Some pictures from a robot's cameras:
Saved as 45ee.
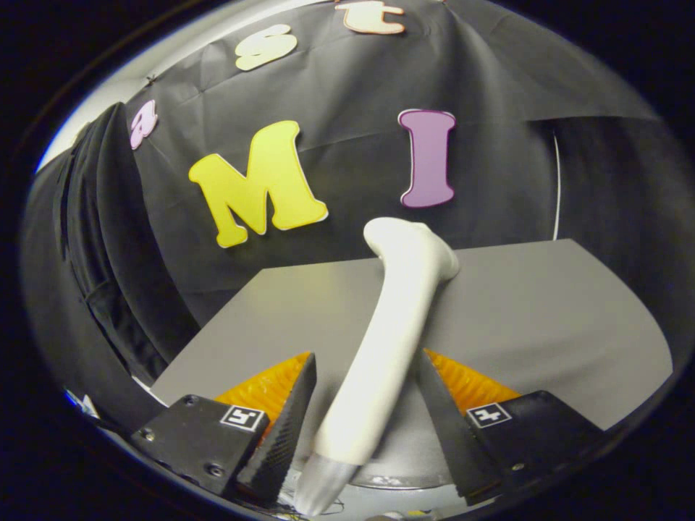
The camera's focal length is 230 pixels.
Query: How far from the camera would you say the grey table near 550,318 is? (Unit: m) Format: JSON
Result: {"estimate_m": 0.126}
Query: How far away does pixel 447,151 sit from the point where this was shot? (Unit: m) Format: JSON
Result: {"estimate_m": 0.437}
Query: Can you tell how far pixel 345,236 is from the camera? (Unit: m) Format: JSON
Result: {"estimate_m": 0.573}
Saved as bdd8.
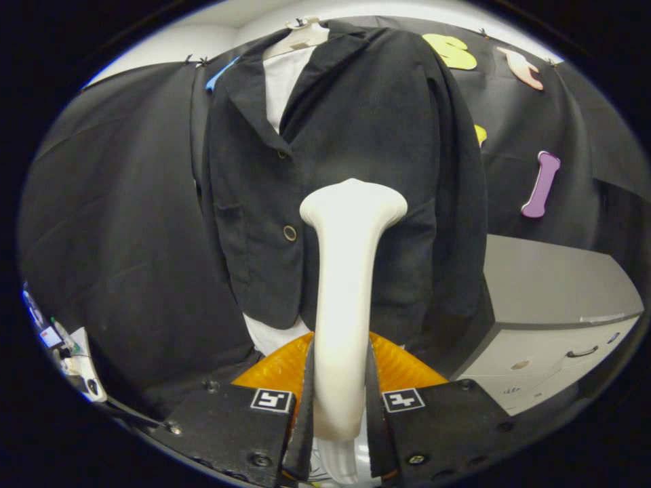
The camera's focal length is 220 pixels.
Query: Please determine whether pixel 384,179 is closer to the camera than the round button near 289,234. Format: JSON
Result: {"estimate": true}
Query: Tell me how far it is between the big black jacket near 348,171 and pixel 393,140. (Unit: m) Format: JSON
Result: {"estimate_m": 0.067}
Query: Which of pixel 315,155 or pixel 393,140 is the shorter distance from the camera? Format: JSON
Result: {"estimate": "pixel 393,140"}
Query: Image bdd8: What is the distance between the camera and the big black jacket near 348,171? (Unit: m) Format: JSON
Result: {"estimate_m": 0.235}
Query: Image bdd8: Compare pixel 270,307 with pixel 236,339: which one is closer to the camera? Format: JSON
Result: {"estimate": "pixel 270,307"}
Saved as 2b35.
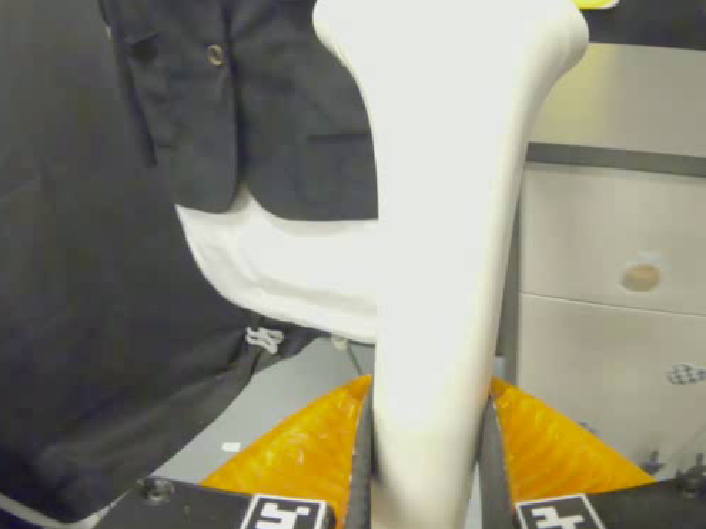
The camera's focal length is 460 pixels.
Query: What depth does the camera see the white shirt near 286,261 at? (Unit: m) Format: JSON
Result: {"estimate_m": 0.475}
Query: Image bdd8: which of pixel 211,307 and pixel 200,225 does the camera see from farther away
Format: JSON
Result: {"estimate": "pixel 211,307"}
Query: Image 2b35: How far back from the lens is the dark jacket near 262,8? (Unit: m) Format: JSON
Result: {"estimate_m": 0.313}
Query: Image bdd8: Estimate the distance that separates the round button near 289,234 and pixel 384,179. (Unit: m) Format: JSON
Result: {"estimate_m": 0.135}
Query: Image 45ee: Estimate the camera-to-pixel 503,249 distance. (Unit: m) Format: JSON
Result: {"estimate_m": 0.252}
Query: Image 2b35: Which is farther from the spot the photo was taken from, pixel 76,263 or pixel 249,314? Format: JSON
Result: {"estimate": "pixel 249,314"}
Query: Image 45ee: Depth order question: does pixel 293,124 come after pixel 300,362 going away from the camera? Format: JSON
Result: {"estimate": true}
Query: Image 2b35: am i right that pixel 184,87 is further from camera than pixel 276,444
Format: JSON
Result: {"estimate": true}
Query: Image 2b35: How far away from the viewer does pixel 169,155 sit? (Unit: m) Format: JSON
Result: {"estimate_m": 0.453}
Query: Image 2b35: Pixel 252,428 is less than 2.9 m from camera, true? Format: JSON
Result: {"estimate": true}
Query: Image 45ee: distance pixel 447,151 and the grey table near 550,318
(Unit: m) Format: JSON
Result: {"estimate_m": 0.463}
